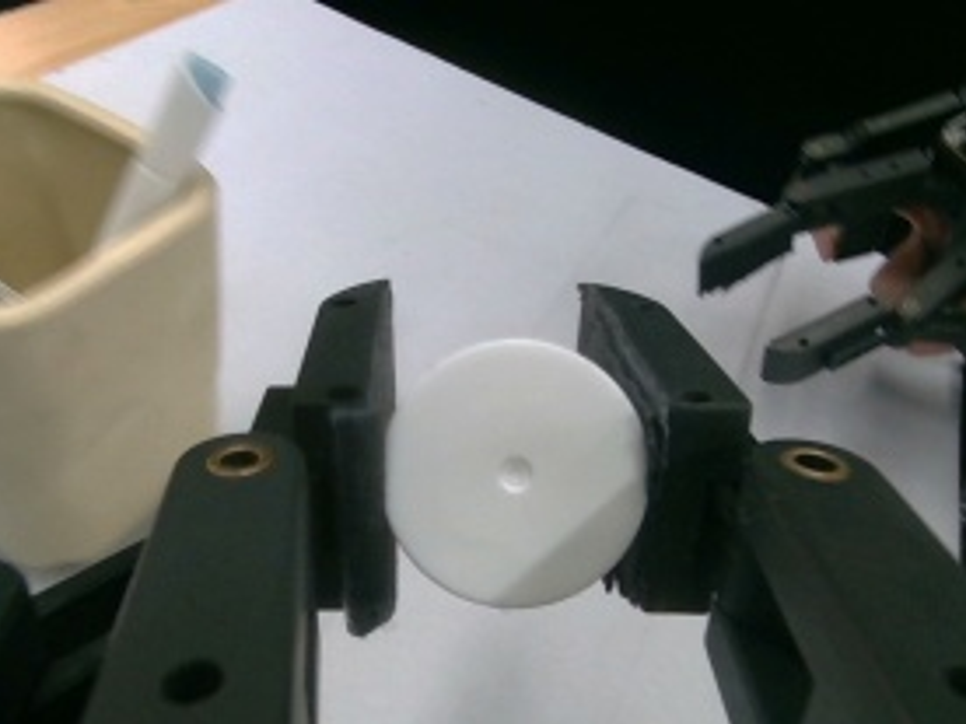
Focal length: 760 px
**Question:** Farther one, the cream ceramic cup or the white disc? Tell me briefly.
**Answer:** The cream ceramic cup, I'd say.

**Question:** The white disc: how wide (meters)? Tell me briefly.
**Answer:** That'd be about 0.030 meters.

